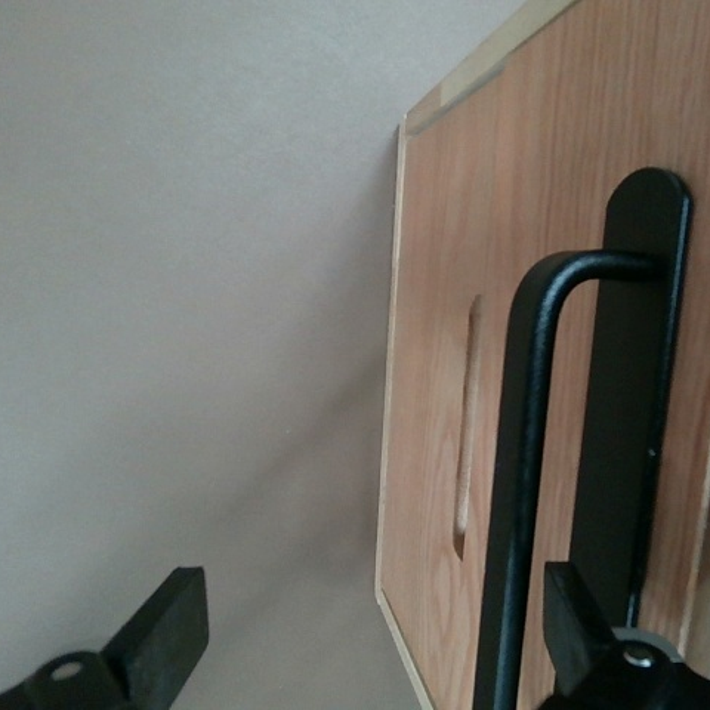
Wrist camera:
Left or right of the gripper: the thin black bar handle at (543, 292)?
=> Right
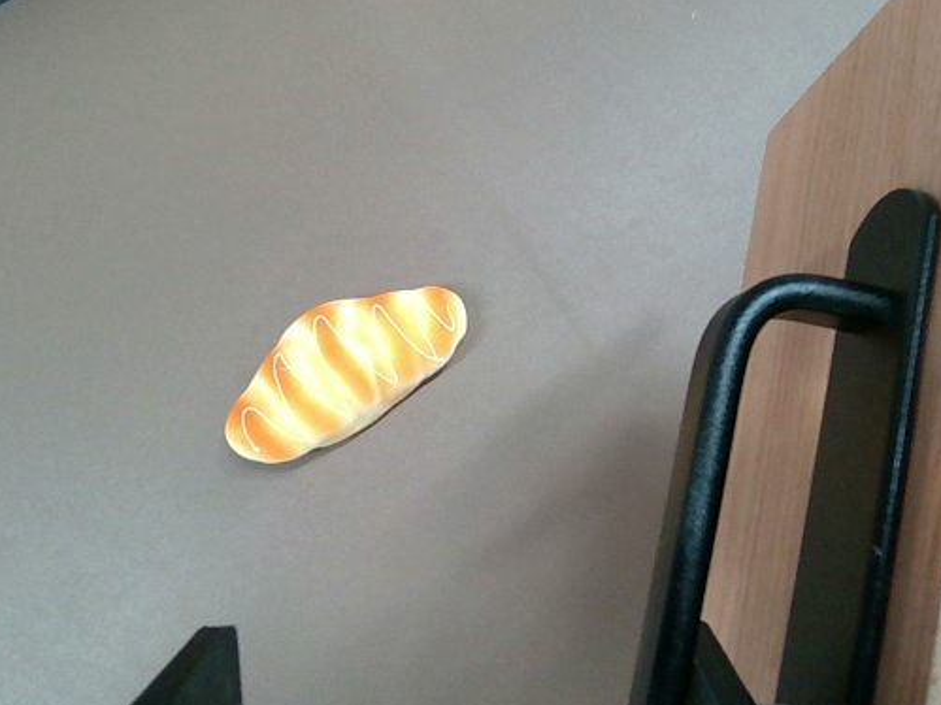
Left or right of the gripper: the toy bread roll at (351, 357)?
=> Left
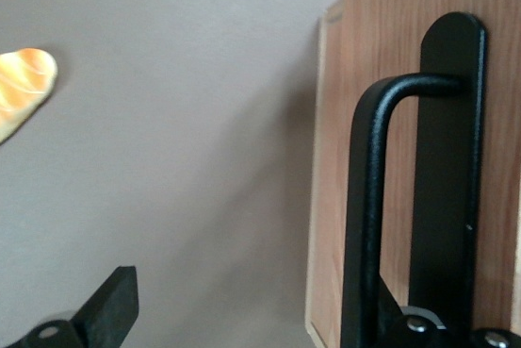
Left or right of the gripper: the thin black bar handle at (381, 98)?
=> Right
